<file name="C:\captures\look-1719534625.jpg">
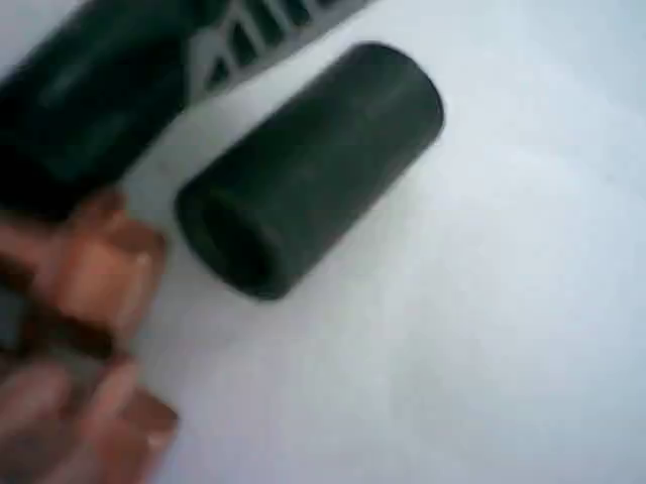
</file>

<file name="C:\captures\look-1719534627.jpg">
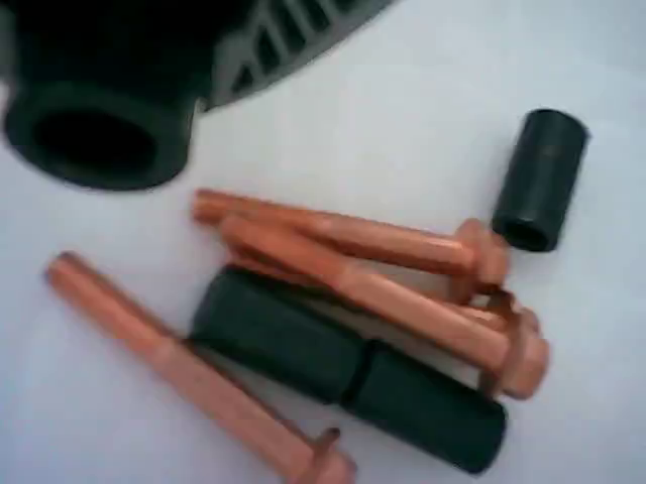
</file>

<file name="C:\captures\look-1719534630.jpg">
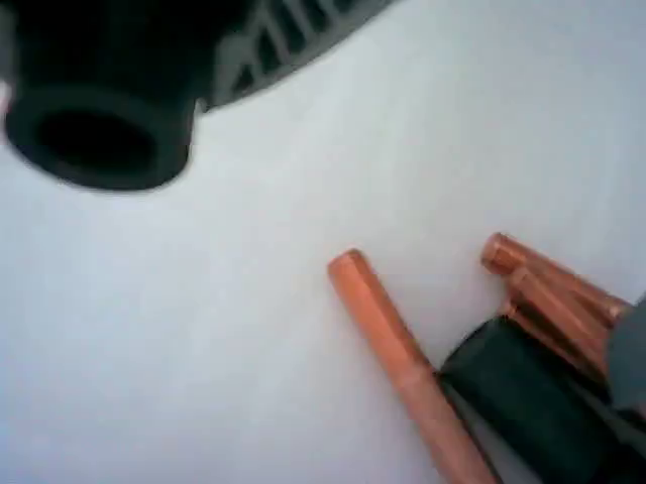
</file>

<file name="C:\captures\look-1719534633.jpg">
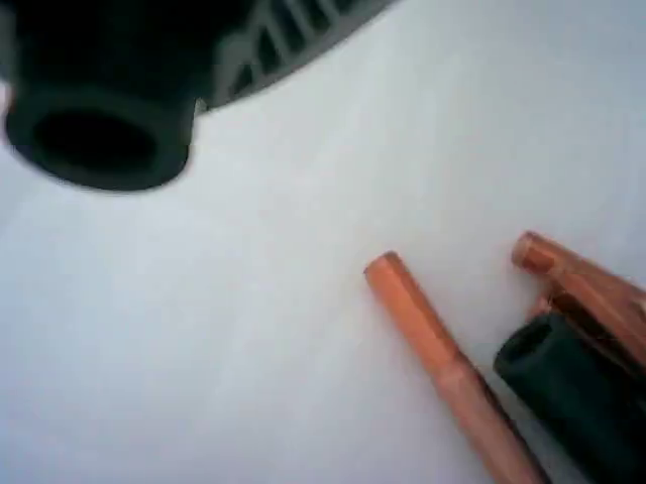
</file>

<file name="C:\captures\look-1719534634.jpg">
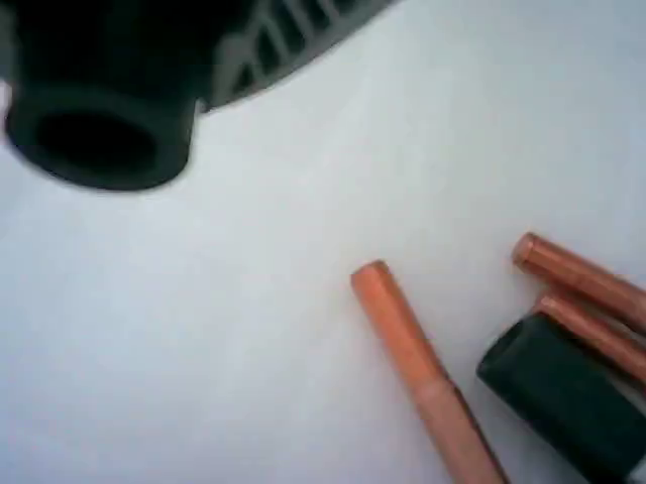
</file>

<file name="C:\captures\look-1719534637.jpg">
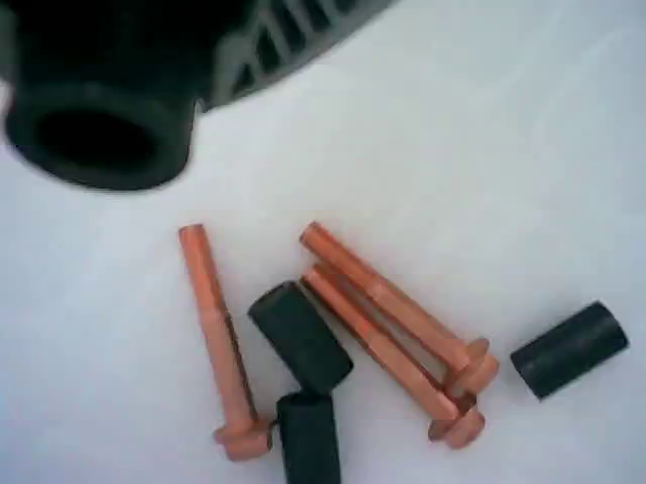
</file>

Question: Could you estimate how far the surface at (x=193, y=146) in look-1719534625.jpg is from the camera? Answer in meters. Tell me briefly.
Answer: 0.155 m, roughly.

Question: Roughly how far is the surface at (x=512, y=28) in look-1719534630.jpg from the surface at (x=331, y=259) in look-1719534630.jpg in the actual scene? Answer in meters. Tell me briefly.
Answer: ~0.137 m

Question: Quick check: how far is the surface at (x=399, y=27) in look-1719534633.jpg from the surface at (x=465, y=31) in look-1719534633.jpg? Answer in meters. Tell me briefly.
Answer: Best guess: 0.030 m.

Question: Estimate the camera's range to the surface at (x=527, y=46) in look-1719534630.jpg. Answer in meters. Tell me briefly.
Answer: Maybe 0.214 m.

